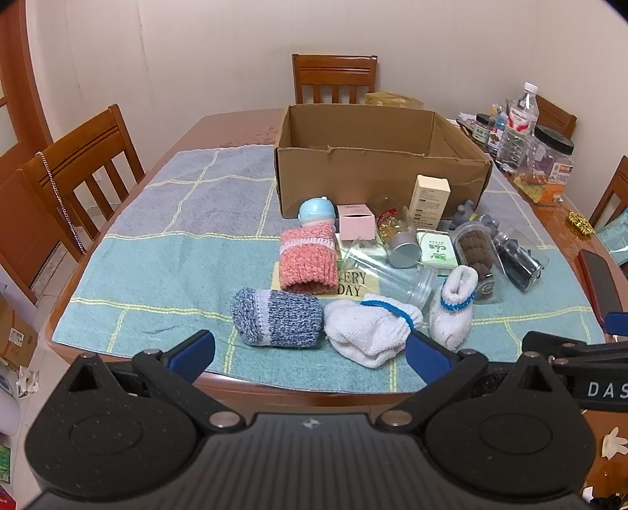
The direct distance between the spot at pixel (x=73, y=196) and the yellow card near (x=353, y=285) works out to 77.0 centimeters.
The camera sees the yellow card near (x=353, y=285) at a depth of 31.9 centimeters.
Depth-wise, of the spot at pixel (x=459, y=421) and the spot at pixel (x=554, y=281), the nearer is the spot at pixel (x=459, y=421).
